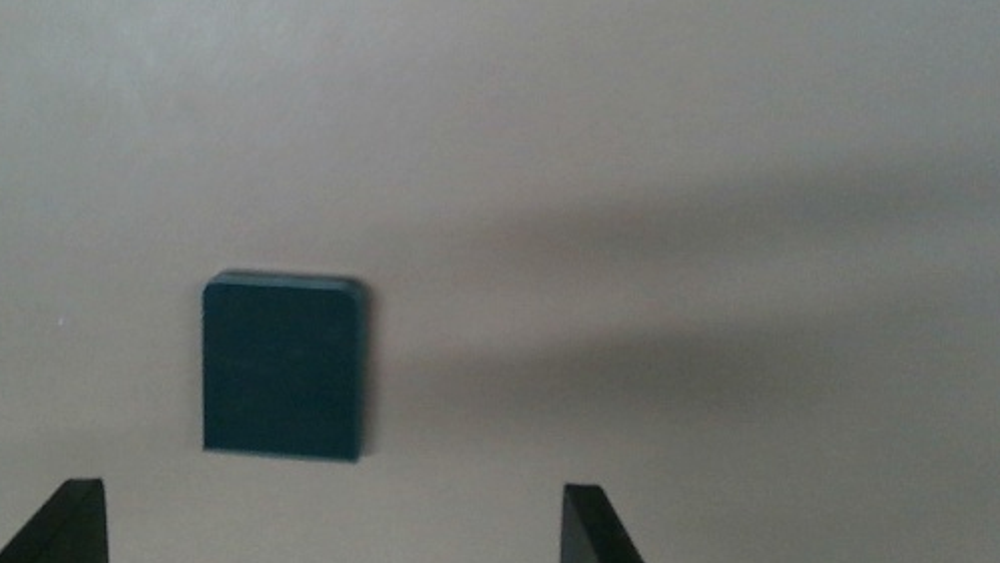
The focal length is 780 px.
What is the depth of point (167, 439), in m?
0.370
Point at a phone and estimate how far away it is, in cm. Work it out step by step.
Position in the image: (283, 361)
Opposite edges: (280, 455), (288, 273)
Span in the image = √((288 - 280)² + (455 - 273)²) = 182 px
Real span ≈ 8.3 cm
Distance from the camera = focal length × real span / span in the image = 780 × 8.3 / 182 = 35.6 cm
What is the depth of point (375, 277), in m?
0.349
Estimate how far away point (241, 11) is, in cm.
33.6
